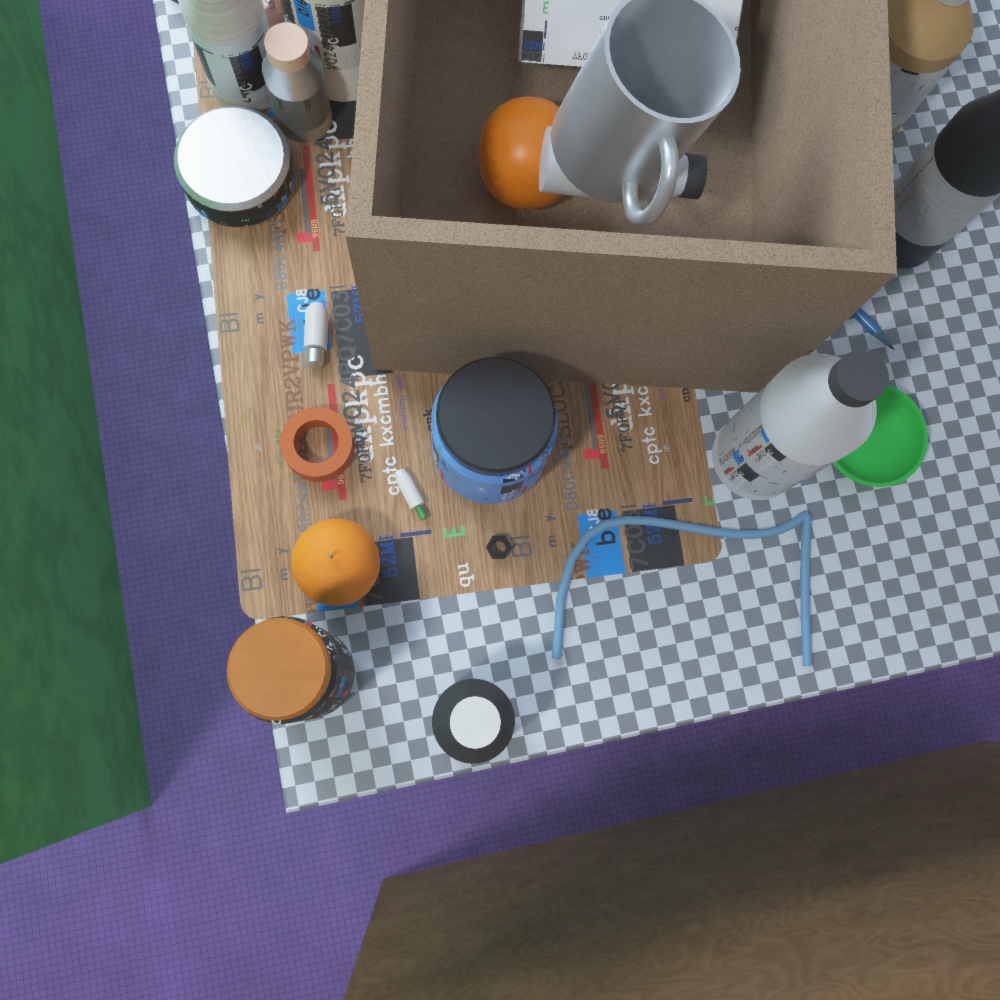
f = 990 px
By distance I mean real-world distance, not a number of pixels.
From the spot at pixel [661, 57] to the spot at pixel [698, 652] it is 0.402 meters.
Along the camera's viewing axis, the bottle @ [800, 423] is 0.596 meters out.
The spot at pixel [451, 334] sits 0.664 meters from the camera.
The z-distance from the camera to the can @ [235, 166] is 0.730 meters.
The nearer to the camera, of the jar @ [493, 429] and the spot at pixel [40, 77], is the jar @ [493, 429].
